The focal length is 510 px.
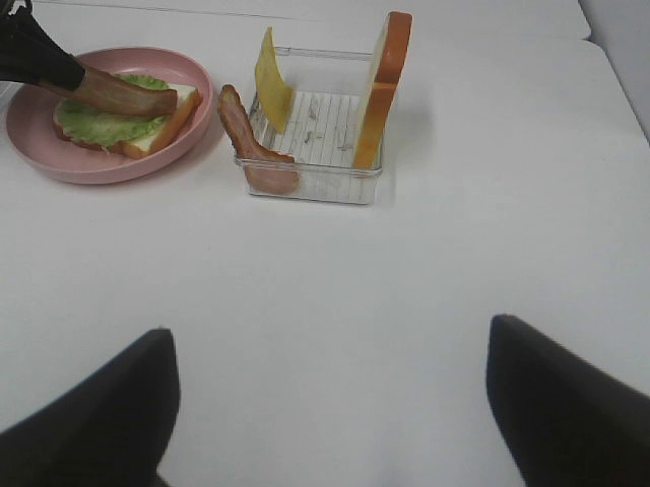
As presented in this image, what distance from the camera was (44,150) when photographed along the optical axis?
1.672 feet

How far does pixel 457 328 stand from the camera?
39.5 cm

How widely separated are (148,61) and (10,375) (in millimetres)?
375

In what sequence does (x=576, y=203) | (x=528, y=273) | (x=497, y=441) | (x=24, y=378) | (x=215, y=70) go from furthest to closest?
(x=215, y=70) → (x=576, y=203) → (x=528, y=273) → (x=24, y=378) → (x=497, y=441)

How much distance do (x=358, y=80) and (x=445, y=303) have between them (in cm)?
28.6

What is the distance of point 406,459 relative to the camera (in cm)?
33.3

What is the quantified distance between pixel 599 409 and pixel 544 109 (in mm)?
560

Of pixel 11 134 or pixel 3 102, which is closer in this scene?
pixel 11 134

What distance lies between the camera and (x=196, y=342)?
385mm

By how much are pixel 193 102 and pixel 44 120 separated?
154mm

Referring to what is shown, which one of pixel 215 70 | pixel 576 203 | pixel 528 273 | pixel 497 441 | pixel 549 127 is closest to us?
pixel 497 441

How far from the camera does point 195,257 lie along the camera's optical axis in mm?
437

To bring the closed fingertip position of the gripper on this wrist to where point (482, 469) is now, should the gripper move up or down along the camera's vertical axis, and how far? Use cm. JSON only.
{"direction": "down", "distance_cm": 12.6}

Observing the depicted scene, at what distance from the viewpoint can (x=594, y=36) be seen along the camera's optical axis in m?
0.685

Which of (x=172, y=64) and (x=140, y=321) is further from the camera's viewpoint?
(x=172, y=64)

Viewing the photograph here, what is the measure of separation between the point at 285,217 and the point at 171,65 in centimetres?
25.6

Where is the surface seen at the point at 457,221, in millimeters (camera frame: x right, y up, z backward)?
(121, 3, -466)

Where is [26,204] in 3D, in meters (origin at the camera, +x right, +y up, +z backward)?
(-0.275, 0.019, -0.473)

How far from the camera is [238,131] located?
441 millimetres

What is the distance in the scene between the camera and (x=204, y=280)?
1.381 ft

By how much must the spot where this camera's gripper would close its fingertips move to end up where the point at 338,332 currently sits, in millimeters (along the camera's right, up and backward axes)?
(10, -51, -271)

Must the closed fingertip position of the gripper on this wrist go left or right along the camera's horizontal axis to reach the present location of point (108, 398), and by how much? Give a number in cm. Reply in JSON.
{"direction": "left", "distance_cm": 3.8}

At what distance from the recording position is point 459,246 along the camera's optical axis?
1.466ft

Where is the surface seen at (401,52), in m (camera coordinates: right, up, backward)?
(0.061, 0.138, -0.405)

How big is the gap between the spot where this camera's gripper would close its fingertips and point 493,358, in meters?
0.038

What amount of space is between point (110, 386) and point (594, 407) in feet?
0.263

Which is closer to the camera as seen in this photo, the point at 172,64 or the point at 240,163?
the point at 240,163
